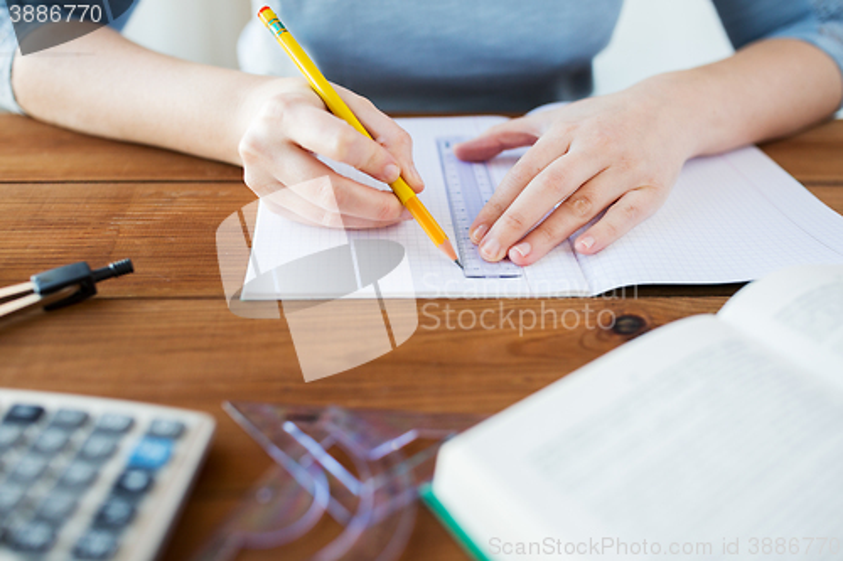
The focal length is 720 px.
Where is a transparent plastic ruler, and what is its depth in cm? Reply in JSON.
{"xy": [467, 209], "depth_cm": 39.9}
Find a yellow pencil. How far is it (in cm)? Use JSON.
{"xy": [353, 122], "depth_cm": 37.1}
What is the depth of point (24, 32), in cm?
44.8
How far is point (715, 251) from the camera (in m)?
0.37
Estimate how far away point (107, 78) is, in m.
0.44
